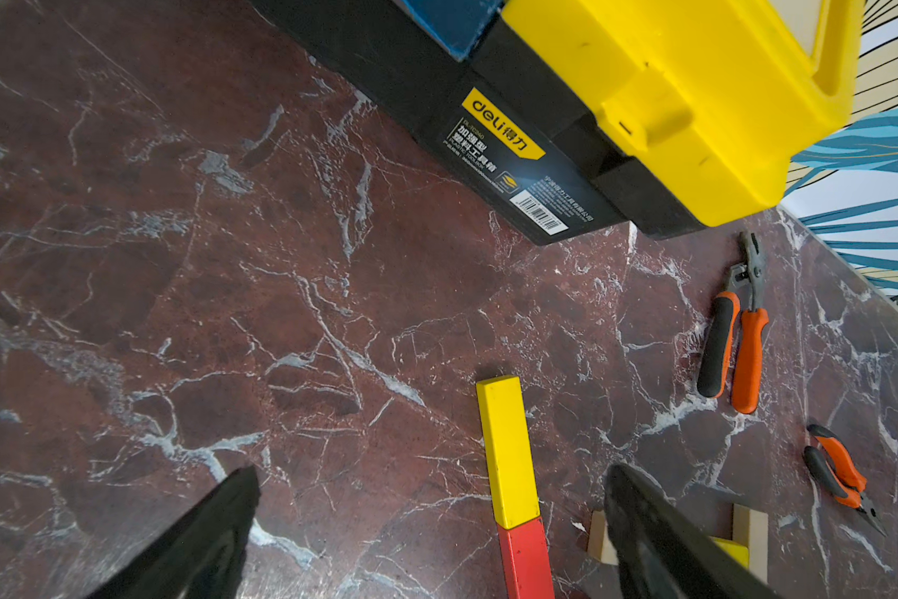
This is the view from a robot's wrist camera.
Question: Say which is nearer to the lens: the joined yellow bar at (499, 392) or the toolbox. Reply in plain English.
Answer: The toolbox is nearer the lens.

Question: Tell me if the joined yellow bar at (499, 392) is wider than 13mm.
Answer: yep

